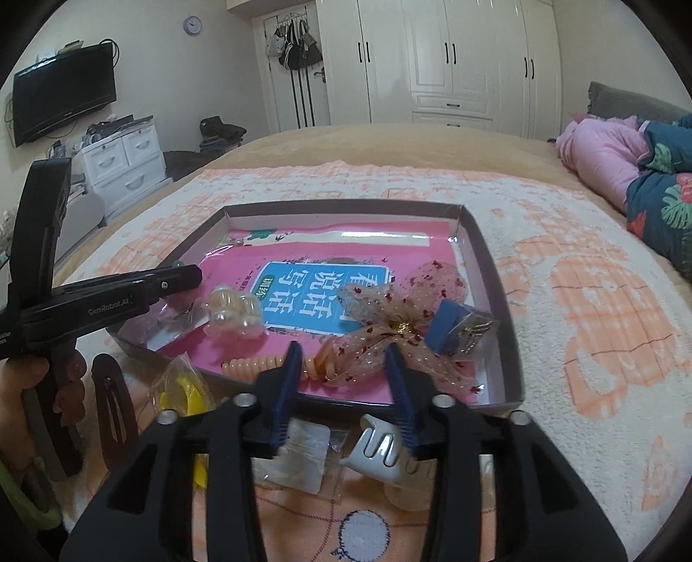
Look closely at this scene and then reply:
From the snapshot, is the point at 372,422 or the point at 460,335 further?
the point at 460,335

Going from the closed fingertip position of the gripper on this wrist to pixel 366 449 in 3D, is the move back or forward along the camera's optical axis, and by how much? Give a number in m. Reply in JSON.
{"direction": "back", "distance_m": 0.034}

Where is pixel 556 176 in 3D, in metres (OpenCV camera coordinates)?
(0.607, -0.307, 0.524)

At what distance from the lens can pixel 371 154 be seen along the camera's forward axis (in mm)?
640

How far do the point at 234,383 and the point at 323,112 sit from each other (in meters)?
3.222

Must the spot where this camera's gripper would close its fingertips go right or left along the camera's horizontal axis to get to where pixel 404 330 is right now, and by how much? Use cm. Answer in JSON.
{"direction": "right", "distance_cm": 3.8}

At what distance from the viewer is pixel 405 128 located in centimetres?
109.6

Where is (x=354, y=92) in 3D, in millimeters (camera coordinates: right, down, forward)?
(109, -1818, 2033)

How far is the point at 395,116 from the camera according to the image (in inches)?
83.17

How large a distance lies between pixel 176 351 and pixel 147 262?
0.202 metres

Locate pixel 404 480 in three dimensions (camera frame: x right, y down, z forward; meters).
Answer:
(0.025, 0.079, 0.084)

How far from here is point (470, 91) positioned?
1745mm

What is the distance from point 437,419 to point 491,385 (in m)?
0.093

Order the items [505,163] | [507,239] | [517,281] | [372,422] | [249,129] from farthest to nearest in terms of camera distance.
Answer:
[249,129]
[505,163]
[507,239]
[517,281]
[372,422]

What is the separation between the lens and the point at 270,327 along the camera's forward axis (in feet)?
0.652

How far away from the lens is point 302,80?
2.404m

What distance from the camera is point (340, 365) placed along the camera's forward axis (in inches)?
6.01

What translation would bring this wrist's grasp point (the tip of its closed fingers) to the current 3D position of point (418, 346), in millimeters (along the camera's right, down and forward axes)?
(41, -1, 15)

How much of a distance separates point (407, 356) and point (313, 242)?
7.32 inches

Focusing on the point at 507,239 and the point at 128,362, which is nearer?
the point at 128,362

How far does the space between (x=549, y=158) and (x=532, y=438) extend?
117.2cm

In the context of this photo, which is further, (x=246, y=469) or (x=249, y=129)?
(x=249, y=129)

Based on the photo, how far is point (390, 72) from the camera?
1.836 m

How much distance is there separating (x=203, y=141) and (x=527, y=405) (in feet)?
8.635

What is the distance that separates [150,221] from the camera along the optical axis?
42.9 centimetres

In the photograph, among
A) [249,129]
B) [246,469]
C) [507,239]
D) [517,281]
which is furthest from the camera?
[249,129]

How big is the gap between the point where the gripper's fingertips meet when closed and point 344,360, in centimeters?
2.6
